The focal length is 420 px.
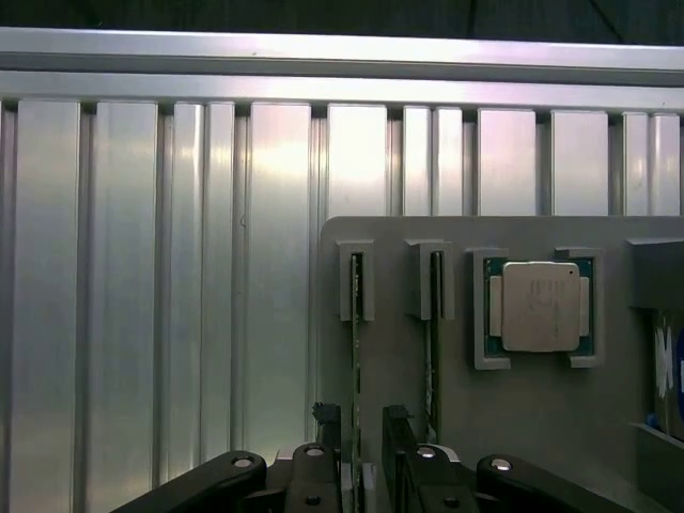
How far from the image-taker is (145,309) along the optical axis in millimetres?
215

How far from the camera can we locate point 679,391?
19.5 cm

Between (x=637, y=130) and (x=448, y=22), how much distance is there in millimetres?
1036

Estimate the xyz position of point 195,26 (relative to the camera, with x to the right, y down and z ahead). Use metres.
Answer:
(-0.370, -0.596, 1.056)

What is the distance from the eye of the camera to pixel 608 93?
8.89 inches

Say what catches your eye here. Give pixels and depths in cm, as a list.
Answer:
- ram (357, 320): 19.4 cm
- processor (540, 307): 20.0 cm
- table slats (279, 160): 21.9 cm

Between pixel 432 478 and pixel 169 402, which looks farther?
pixel 169 402

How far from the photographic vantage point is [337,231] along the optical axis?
0.698 feet

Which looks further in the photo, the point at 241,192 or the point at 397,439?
the point at 241,192

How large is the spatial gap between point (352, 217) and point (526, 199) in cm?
9.3

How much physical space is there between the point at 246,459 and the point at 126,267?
150 millimetres

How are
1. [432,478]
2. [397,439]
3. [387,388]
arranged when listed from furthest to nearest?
[387,388], [397,439], [432,478]

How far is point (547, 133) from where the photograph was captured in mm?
226

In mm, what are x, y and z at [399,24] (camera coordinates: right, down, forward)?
(151, -617, 1085)

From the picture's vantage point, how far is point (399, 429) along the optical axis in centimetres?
12.7

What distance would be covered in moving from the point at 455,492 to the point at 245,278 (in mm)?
155

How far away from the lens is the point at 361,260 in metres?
0.19

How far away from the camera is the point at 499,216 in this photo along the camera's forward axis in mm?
216
